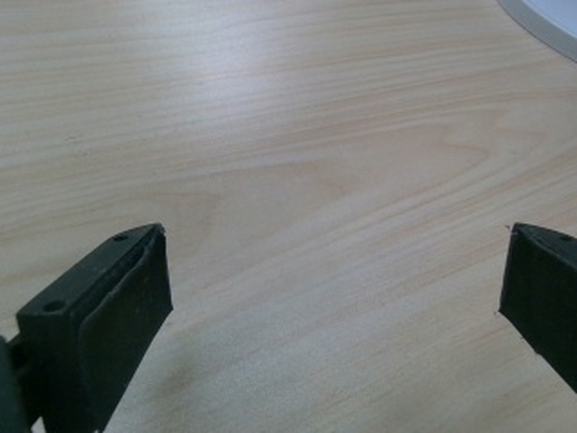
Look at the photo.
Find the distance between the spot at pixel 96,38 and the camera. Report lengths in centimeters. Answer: About 20.5 centimeters from the camera.
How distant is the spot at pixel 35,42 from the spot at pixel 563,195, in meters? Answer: I get 0.271 meters.
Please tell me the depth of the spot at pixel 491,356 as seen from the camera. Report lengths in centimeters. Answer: Roughly 13.6 centimeters.
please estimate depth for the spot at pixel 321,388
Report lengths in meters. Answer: Somewhere near 0.126 meters.
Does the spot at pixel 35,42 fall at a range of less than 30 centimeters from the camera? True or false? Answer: true
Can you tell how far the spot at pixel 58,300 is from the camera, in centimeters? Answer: Its depth is about 6.4 centimeters.
